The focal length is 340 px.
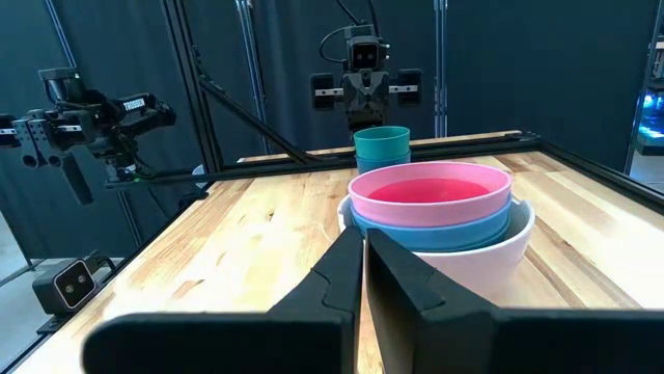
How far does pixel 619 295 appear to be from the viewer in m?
0.310

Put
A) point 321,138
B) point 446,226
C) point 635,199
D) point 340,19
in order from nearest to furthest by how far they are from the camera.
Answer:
point 446,226
point 635,199
point 340,19
point 321,138

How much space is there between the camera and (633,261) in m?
0.351

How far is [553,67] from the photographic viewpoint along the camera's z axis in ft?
3.345

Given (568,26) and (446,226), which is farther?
(568,26)

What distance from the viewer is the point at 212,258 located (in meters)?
0.466

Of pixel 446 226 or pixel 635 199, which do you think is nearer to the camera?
pixel 446 226

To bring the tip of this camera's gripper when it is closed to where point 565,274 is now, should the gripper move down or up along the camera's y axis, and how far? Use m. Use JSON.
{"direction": "down", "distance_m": 0.071}

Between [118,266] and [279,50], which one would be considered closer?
[118,266]

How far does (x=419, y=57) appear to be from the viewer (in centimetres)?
111.4

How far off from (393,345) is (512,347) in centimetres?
4.4

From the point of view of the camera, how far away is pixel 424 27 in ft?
3.552

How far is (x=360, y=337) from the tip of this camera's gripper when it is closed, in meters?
0.228

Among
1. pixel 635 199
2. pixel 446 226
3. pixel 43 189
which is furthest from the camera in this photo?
pixel 43 189

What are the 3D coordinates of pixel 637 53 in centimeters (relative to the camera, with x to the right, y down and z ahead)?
(86.2, -38.1, 94.7)

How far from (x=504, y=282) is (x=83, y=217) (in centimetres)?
181.9

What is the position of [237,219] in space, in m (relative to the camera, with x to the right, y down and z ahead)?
(-0.163, 0.053, 0.573)

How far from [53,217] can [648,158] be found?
2.371 m

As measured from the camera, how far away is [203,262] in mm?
460

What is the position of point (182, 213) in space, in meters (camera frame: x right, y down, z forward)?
(-0.281, 0.047, 0.627)

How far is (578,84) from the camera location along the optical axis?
1.011m

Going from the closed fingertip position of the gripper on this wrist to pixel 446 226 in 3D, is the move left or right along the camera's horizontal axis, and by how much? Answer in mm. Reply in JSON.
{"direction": "right", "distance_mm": 78}

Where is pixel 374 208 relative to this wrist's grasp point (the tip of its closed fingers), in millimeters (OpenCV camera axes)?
(24, -2, 176)

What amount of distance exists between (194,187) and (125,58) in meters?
0.888

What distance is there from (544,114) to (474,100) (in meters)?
0.216

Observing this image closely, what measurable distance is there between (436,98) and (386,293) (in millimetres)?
1159

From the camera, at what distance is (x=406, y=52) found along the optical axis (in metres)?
1.118
